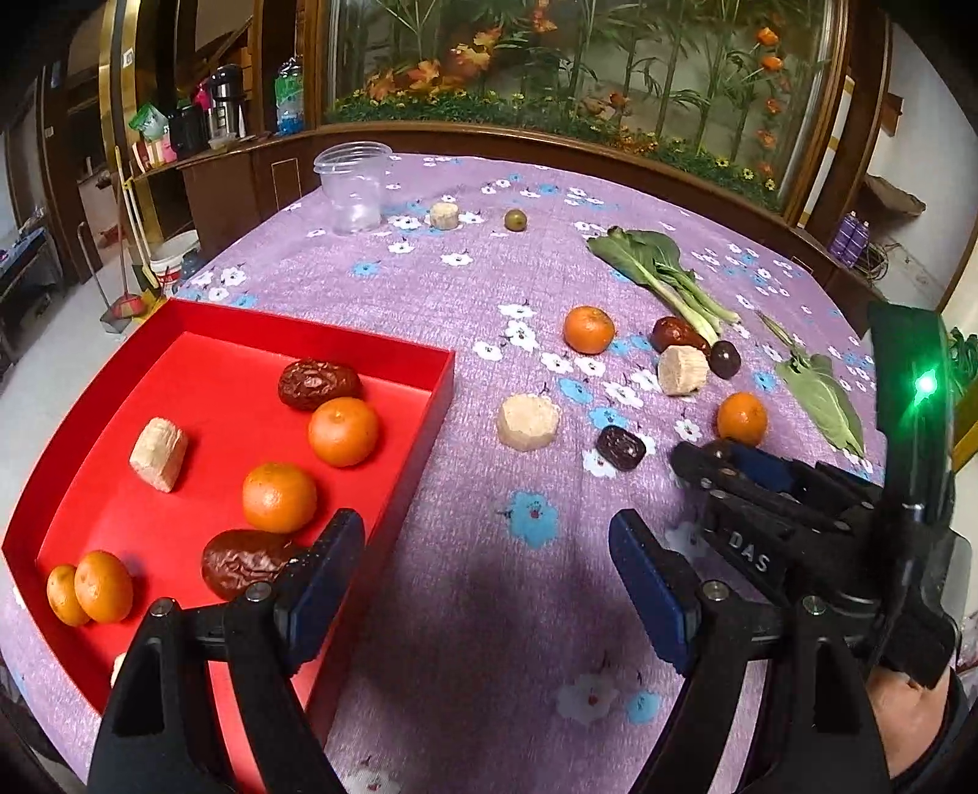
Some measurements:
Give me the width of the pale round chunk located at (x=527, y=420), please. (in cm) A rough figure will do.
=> 3
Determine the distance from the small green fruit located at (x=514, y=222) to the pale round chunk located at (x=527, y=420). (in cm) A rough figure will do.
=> 26
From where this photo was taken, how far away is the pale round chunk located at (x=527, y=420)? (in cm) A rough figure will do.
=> 18
